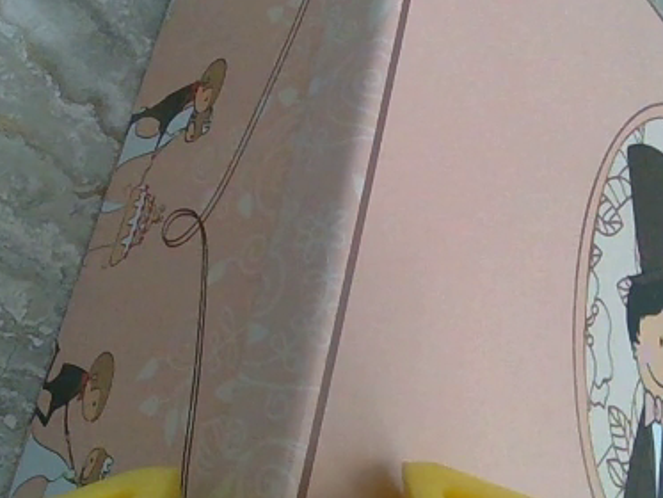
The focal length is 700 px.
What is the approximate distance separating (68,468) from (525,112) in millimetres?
102

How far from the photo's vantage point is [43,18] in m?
0.150

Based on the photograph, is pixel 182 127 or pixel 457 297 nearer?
pixel 457 297

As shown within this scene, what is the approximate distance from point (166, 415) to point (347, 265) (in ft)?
0.121

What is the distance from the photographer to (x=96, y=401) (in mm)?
121

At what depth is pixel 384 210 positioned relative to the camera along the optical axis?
0.097 meters

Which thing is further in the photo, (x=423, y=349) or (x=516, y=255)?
(x=516, y=255)

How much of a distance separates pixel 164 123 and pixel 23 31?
1.49 inches

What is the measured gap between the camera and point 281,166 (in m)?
0.105

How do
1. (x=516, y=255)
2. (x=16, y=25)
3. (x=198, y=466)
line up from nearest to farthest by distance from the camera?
(x=198, y=466)
(x=516, y=255)
(x=16, y=25)

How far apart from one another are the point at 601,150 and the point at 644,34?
40 mm

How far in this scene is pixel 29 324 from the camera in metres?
0.143

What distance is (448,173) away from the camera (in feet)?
0.355

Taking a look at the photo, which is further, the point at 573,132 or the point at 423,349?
the point at 573,132

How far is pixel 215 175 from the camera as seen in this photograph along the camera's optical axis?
12.1 cm

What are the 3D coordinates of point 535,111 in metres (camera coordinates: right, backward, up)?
(0.036, -0.129, 0.025)

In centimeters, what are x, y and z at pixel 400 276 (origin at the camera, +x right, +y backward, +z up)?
(0.9, -9.8, -0.4)

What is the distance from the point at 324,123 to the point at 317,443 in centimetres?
4.4

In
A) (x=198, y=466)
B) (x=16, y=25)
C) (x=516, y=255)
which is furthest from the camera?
(x=16, y=25)

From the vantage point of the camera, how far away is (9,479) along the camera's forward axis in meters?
0.138

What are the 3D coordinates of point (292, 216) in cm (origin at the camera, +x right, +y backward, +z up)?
(-0.6, -9.6, 0.5)

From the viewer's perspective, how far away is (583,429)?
0.127 m

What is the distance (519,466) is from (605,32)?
0.093 metres
